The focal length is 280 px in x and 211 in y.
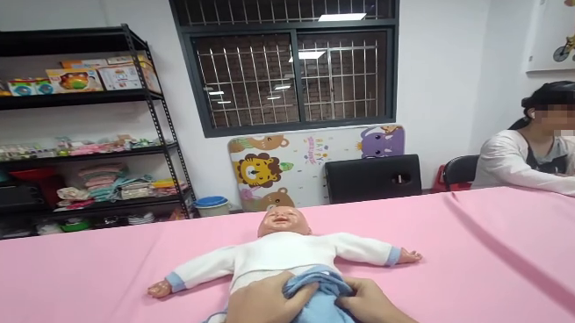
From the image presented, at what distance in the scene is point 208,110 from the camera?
7.750 ft

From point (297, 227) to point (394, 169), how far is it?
218.3cm

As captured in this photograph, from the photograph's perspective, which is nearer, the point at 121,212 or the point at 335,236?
the point at 335,236

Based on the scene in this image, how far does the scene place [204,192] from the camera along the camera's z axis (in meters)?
2.489

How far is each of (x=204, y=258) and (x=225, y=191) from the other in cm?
201.1

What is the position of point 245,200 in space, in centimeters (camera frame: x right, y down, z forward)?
(-37.3, 47.1, 249.6)

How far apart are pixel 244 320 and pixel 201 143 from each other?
223.9 cm

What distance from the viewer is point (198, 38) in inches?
90.71

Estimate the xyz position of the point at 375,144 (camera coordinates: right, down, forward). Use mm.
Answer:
(799, -194, 2576)

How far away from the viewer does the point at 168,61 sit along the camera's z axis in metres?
2.276

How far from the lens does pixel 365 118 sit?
2.676 metres

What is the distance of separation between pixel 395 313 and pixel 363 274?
179mm

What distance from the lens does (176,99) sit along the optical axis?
2401 millimetres

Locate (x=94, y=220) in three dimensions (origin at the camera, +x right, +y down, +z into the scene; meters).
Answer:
(-1.699, 0.695, 2.437)

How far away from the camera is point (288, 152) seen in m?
2.382

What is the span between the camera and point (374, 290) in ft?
1.072

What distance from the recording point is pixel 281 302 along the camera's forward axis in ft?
0.959

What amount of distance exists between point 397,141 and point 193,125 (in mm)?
1818

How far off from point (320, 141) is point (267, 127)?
477 millimetres
